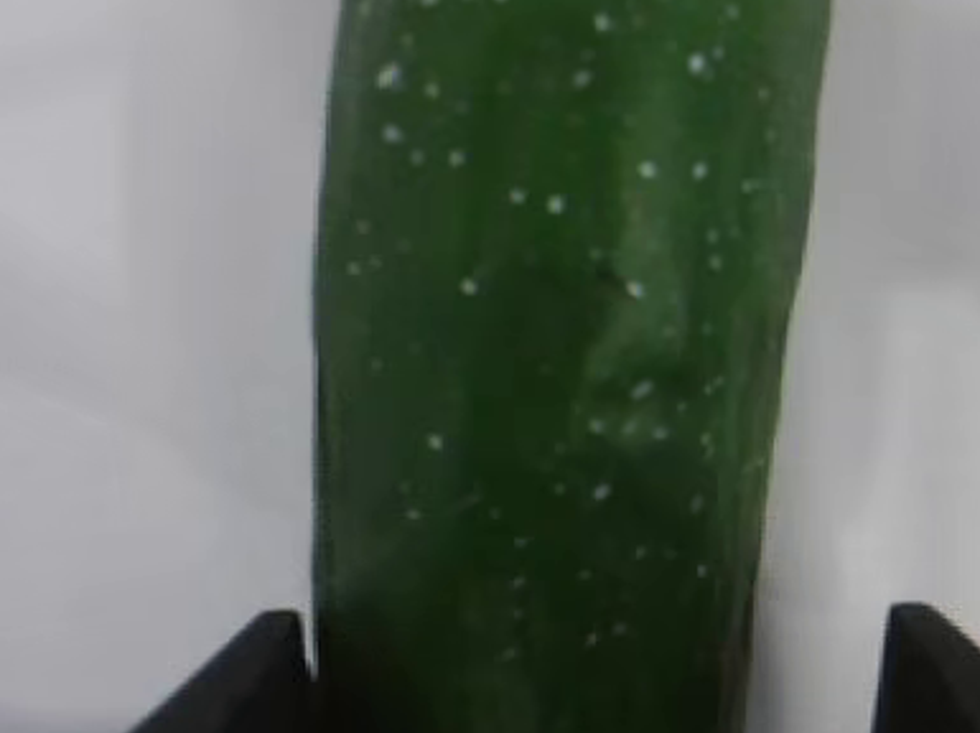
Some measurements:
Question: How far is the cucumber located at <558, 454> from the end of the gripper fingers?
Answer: roughly 3 centimeters

